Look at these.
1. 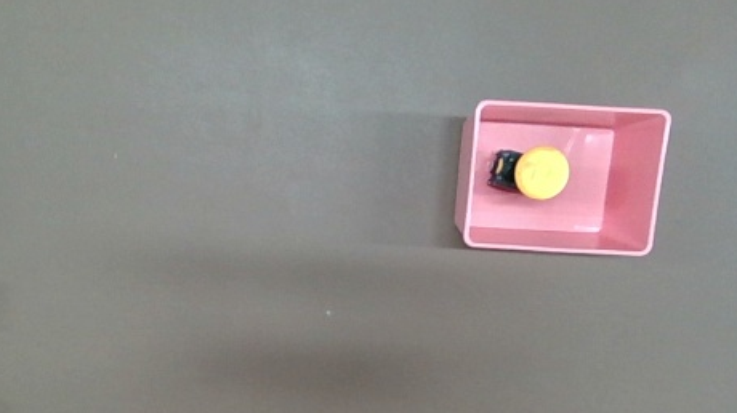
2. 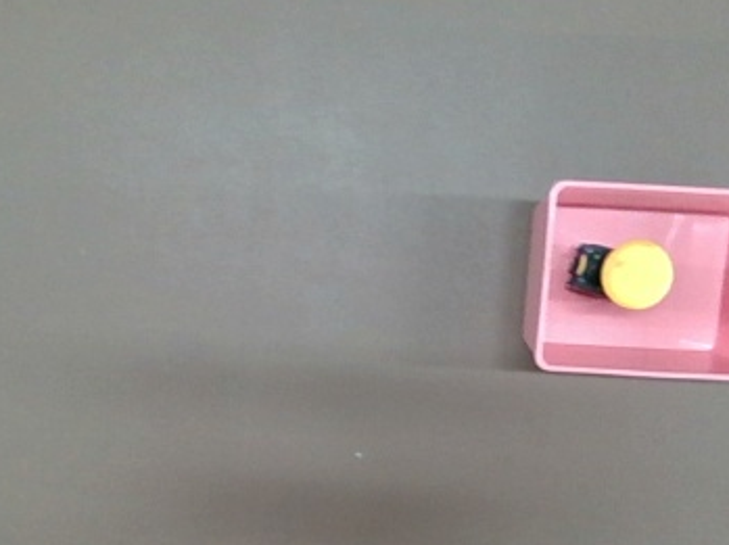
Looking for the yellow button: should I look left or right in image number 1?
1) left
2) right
2
